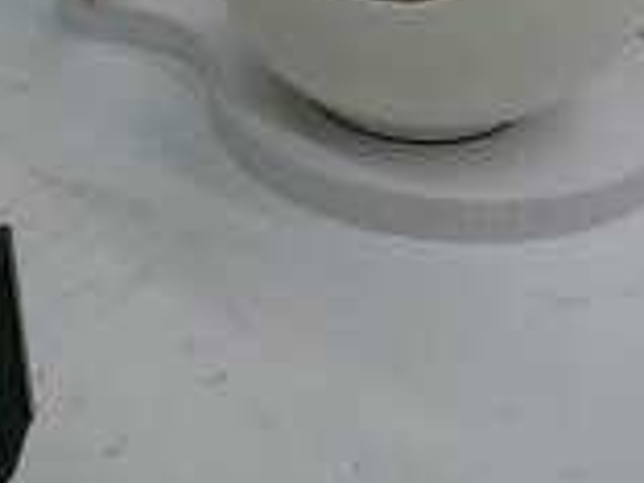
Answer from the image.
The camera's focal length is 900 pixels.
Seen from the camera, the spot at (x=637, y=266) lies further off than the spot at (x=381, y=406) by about 4.9 centimetres.
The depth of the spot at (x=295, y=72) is 26.2 centimetres.
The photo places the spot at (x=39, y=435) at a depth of 20.1 centimetres.
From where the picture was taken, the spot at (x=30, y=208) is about 27.2 centimetres away.
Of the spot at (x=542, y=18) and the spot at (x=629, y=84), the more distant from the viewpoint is the spot at (x=629, y=84).
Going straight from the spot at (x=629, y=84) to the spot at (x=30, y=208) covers 20.6 centimetres.
